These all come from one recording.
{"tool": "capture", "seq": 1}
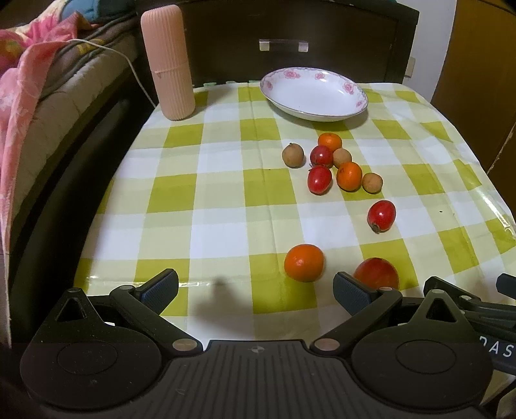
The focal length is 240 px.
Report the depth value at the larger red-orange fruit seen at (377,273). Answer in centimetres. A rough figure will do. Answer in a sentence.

In this image, the depth of the larger red-orange fruit seen at (377,273) is roughly 18 cm.

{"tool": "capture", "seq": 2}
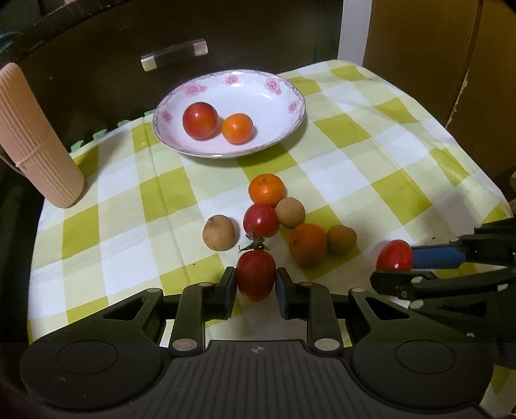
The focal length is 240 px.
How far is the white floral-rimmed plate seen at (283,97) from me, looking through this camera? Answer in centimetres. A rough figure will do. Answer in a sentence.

Along the camera's viewing axis, the white floral-rimmed plate seen at (283,97) is 29 cm out.

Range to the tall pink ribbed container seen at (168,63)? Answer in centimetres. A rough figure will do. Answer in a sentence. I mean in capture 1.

The tall pink ribbed container seen at (168,63) has a depth from the camera of 27 cm.

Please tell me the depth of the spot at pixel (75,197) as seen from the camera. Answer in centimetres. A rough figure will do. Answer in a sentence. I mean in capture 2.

The camera is separated from the spot at pixel (75,197) by 23 cm.

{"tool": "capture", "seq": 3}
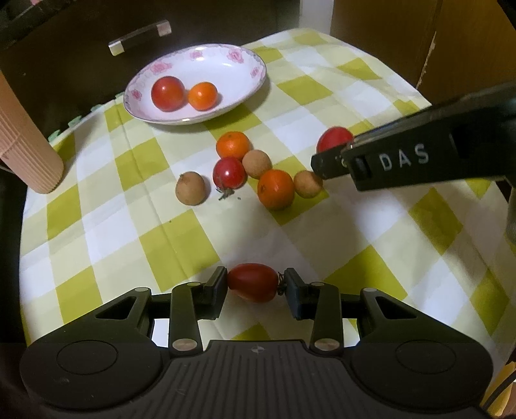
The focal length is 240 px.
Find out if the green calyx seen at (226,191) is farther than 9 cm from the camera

yes

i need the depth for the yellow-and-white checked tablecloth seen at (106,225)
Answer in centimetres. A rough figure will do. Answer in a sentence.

Relative to the camera, the yellow-and-white checked tablecloth seen at (106,225) sits at a depth of 21 cm.

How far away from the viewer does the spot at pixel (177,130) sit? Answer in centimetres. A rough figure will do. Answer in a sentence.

In camera coordinates, the spot at pixel (177,130) has a depth of 26 cm.

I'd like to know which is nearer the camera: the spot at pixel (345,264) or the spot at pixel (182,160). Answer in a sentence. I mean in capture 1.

Out of the spot at pixel (345,264) and the spot at pixel (182,160), closest to the camera is the spot at pixel (345,264).

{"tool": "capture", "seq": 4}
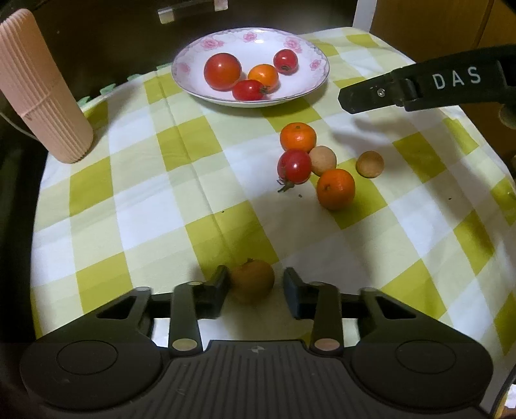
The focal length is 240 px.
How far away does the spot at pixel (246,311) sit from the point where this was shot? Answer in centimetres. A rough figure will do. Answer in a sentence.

The distance between the lens and the spot at pixel (246,311) is 16 cm.

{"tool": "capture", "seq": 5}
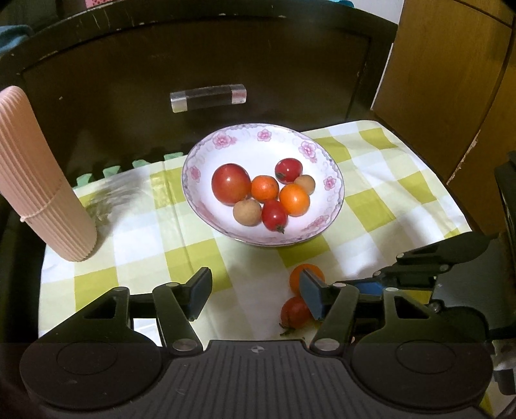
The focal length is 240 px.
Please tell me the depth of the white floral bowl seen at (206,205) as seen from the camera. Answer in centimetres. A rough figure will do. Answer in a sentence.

The z-distance from the camera to the white floral bowl seen at (206,205) is 25 cm.

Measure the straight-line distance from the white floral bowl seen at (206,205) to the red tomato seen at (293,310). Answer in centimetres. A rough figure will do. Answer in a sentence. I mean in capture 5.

A string stretched from the white floral bowl seen at (206,205) to the red tomato seen at (293,310) would measure 14 cm.

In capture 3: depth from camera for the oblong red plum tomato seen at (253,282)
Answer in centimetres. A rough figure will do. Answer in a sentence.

The distance between the camera and the oblong red plum tomato seen at (253,282) comes out to 14 cm.

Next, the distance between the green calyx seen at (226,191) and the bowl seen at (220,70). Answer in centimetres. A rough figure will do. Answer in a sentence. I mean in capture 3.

The distance separating the green calyx seen at (226,191) and the bowl seen at (220,70) is roughly 21 cm.

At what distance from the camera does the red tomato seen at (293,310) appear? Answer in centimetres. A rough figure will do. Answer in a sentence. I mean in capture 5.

The red tomato seen at (293,310) has a depth from the camera of 20 cm.

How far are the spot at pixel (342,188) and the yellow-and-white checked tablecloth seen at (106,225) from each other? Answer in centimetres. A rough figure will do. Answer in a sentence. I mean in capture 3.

As the crow flies, the spot at pixel (342,188) to the yellow-and-white checked tablecloth seen at (106,225) is 23 cm.

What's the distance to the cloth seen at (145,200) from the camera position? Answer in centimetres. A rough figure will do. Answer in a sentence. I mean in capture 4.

Looking through the camera, the cloth seen at (145,200) is about 20 cm away.

